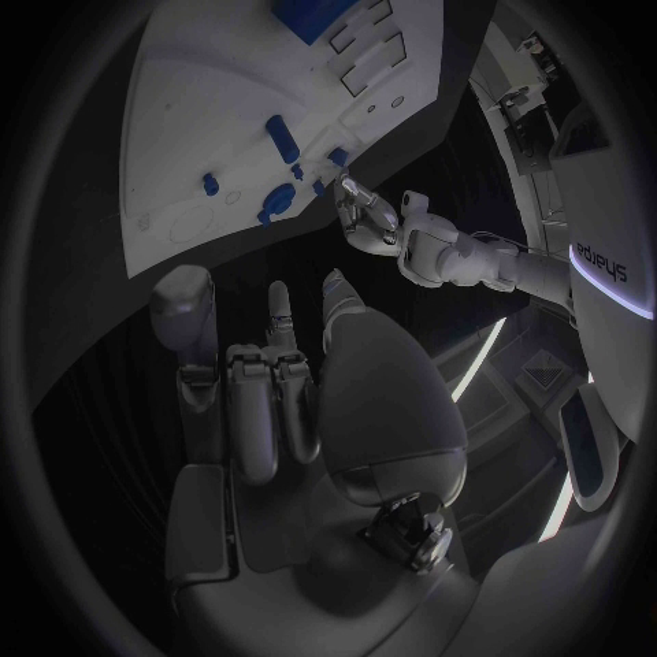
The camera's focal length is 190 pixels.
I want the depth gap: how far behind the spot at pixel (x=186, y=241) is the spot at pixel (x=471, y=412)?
Around 142.1cm, I think.
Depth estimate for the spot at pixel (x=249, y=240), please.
I'd estimate 38.9cm.
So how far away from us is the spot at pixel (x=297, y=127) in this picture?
I'd estimate 16.1cm.
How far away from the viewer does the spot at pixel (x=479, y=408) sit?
159.2cm from the camera.
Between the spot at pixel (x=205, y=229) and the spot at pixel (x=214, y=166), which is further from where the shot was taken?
The more distant is the spot at pixel (x=205, y=229).
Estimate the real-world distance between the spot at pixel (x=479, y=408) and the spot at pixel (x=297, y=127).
It's about 249.3cm.
